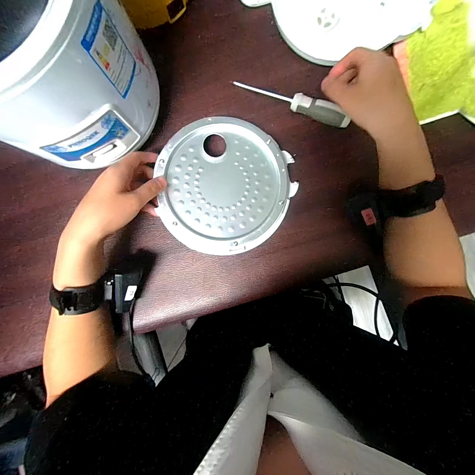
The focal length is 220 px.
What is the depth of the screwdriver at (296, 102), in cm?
32.9
